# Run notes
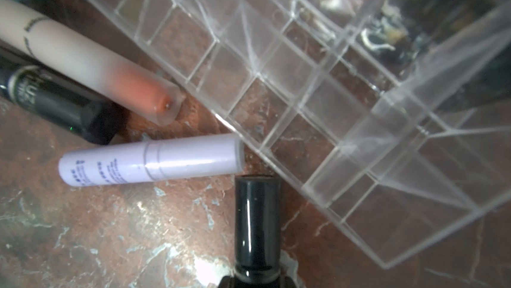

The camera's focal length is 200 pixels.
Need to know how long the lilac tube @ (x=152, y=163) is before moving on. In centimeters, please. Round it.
Approximately 8 centimetres
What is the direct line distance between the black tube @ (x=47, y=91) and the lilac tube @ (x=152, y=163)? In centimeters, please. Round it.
Approximately 5 centimetres
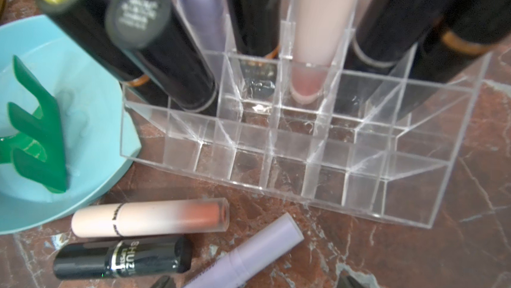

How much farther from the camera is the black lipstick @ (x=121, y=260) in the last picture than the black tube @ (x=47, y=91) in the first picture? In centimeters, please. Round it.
3 centimetres
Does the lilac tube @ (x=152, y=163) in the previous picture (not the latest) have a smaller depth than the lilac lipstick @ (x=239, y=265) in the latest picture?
Yes
